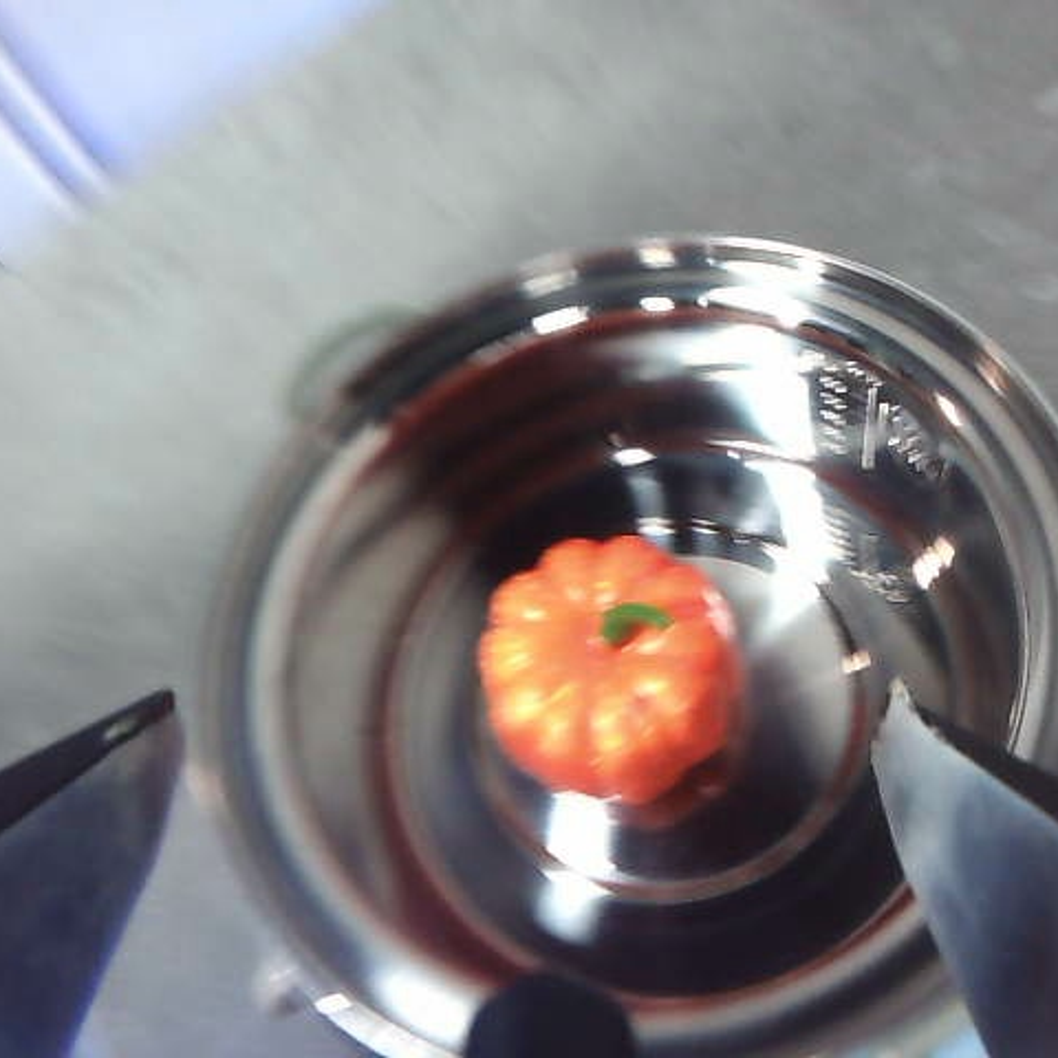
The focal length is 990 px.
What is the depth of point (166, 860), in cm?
9.7
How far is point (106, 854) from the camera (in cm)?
9.0
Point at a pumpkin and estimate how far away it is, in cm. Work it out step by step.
Pixel: (609, 660)
Edge pixels: (479, 671), (741, 671)
Span in pixels = 741 - 479 = 262 px
Physical span: about 7.9 cm
Distance from the camera = focal length * physical span / span in pixels = 990 * 7.9 / 262 = 29.9 cm
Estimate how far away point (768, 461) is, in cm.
34.6
